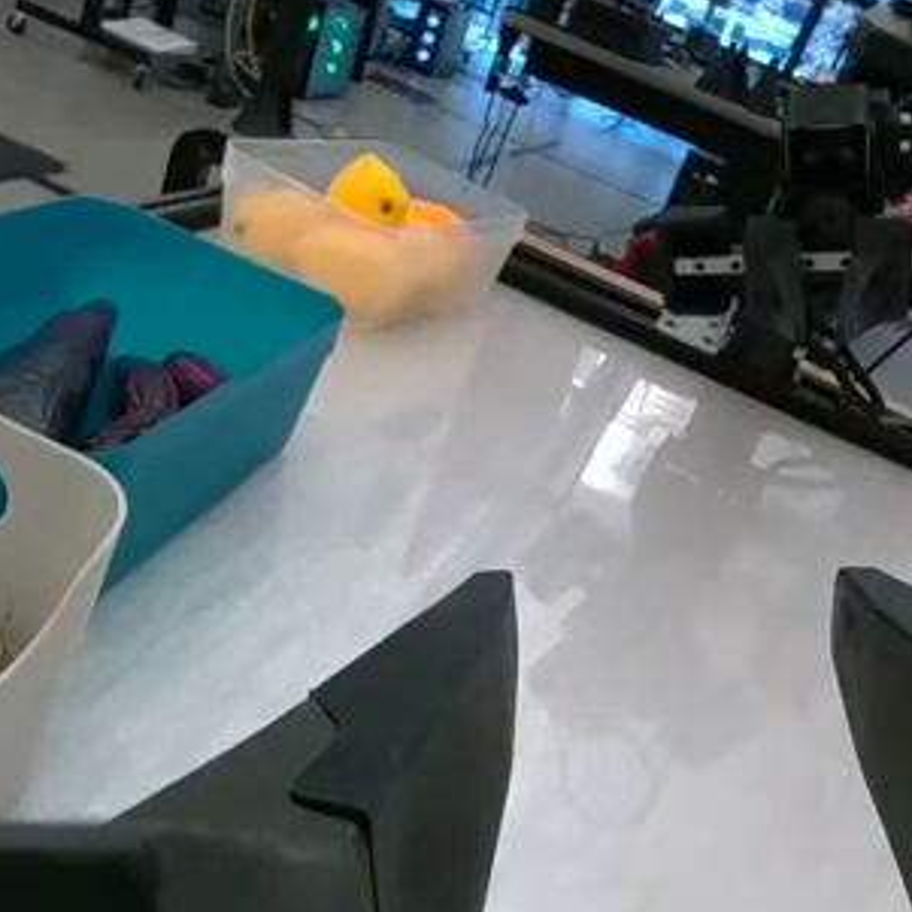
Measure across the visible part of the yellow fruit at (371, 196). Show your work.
Real size ≈ 4.4 cm
Edges: (345, 169), (398, 223)
Apparent size = √((398 - 345)² + (223 - 169)²) = 76 px
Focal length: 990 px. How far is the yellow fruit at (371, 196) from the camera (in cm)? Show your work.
Depth = focal length × real size / apparent size = 990 × 4.4 / 76 = 57.3 cm
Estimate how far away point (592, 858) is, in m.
0.29
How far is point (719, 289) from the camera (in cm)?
57.3
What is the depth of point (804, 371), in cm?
75.7
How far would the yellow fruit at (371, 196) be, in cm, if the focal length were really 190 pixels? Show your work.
Depth = focal length × real size / apparent size = 190 × 4.4 / 76 = 11.0 cm
